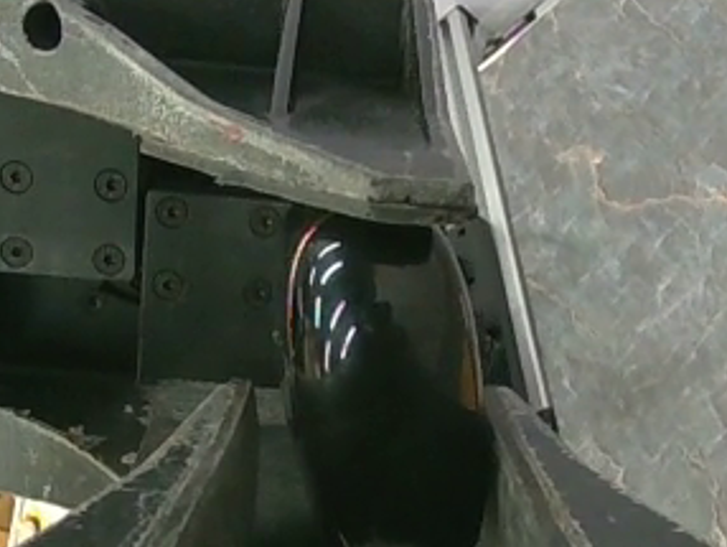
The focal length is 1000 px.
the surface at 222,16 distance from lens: 178 mm
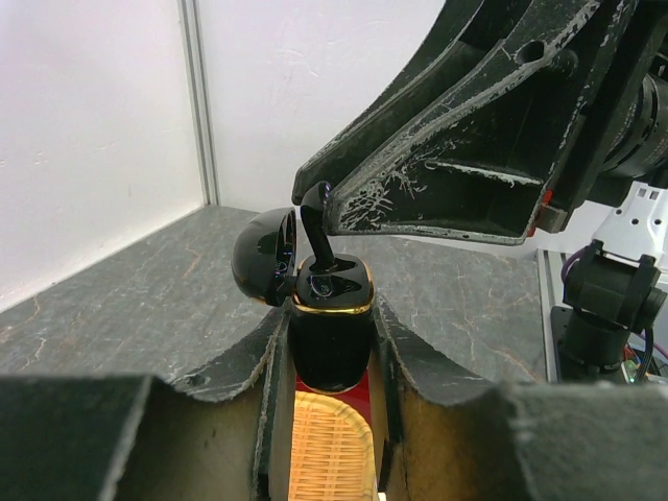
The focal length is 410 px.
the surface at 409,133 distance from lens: 125 mm
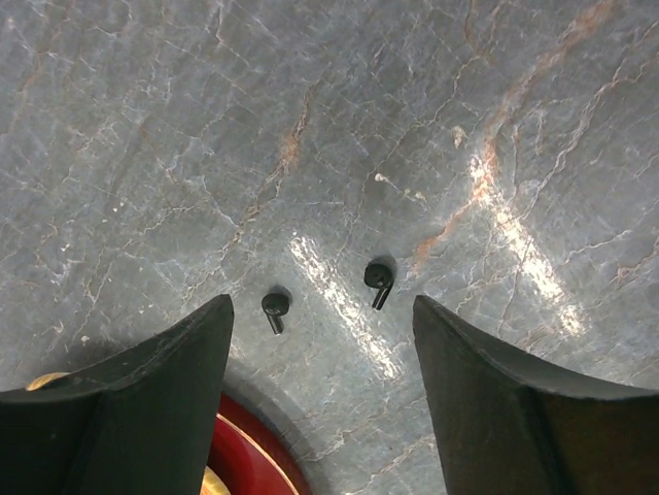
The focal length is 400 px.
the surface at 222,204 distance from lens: 261 mm
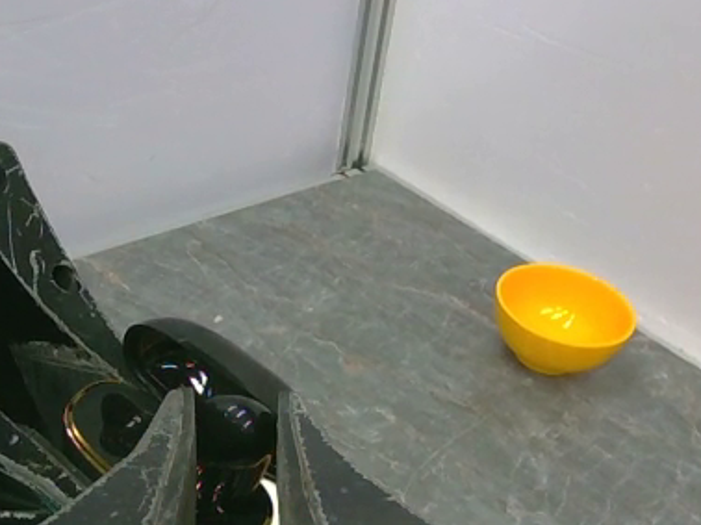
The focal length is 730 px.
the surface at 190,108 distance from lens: 780 mm
